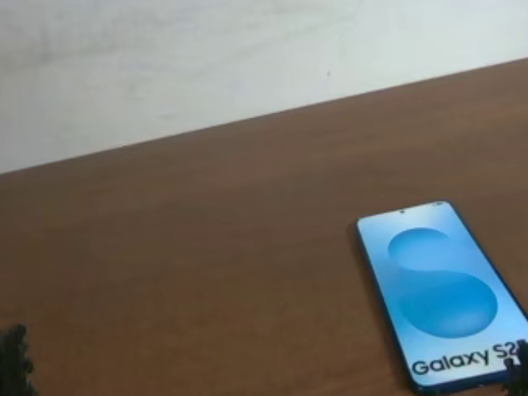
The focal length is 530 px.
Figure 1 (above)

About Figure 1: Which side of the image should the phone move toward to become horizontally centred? Left
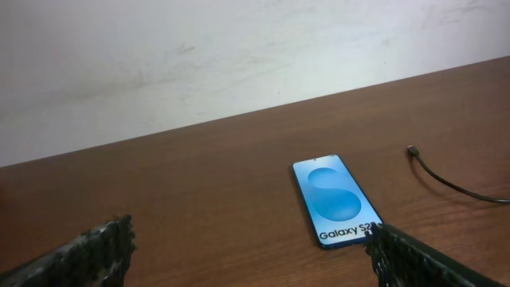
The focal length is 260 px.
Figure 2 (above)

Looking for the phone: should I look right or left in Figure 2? Right
